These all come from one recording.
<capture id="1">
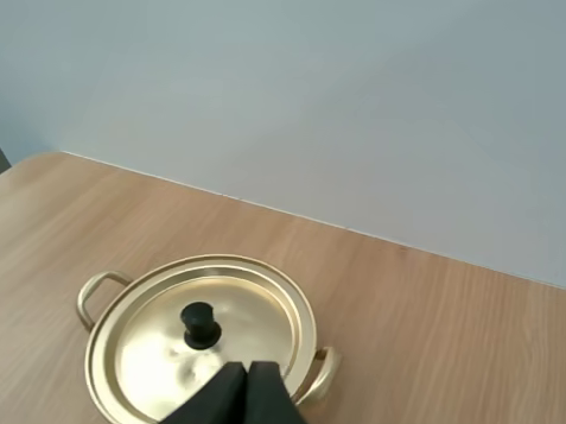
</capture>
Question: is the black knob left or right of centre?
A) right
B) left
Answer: B

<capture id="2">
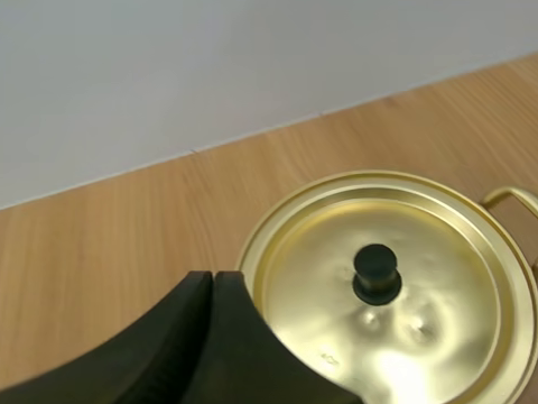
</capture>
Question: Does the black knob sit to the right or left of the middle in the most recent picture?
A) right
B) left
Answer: A

